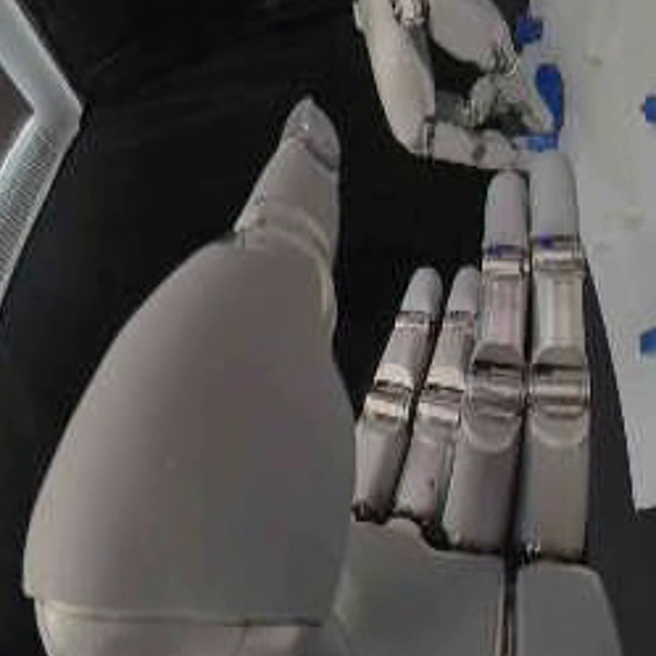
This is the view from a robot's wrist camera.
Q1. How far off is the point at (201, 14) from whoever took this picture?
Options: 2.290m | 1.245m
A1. 1.245m

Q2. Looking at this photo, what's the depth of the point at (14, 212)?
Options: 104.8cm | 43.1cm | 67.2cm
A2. 104.8cm

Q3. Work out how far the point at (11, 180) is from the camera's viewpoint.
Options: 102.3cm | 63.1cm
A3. 102.3cm

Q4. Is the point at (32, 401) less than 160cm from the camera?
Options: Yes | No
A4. Yes

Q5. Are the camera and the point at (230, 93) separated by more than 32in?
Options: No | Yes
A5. Yes

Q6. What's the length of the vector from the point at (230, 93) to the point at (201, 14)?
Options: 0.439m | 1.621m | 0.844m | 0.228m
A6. 0.439m

